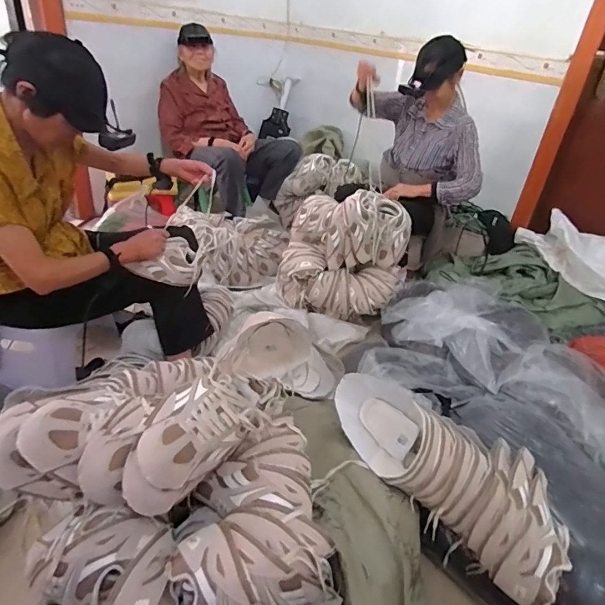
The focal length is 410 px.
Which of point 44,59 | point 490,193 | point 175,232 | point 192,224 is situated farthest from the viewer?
point 490,193

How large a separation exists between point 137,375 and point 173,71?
171.5 centimetres

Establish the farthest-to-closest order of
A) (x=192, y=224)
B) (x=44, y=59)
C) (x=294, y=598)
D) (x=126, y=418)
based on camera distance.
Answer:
1. (x=192, y=224)
2. (x=44, y=59)
3. (x=126, y=418)
4. (x=294, y=598)

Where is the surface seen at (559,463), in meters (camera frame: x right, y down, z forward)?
(0.589, 0.362, 0.964)

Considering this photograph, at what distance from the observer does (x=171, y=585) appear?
0.597 metres

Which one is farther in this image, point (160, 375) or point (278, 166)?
point (278, 166)

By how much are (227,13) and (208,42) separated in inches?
14.14

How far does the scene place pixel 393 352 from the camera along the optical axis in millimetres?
1304

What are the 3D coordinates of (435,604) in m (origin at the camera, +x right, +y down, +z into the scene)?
(0.261, 0.579, 0.862)

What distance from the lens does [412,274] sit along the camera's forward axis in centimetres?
185.6

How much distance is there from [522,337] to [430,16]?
1.653 meters

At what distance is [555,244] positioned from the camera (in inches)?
67.10

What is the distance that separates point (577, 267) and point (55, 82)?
6.146 ft

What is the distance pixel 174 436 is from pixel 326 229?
881 mm

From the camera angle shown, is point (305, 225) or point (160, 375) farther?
point (305, 225)

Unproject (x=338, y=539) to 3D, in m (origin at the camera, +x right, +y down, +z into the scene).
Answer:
(0.063, 0.394, 0.742)

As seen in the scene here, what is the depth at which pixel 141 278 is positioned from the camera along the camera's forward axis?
105.7cm

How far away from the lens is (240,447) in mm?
780

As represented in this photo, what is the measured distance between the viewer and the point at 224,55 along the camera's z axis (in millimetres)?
2118

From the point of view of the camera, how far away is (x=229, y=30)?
6.658 ft

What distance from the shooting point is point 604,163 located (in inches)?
66.85

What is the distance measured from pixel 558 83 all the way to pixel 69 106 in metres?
1.700

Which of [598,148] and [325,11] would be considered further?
[325,11]
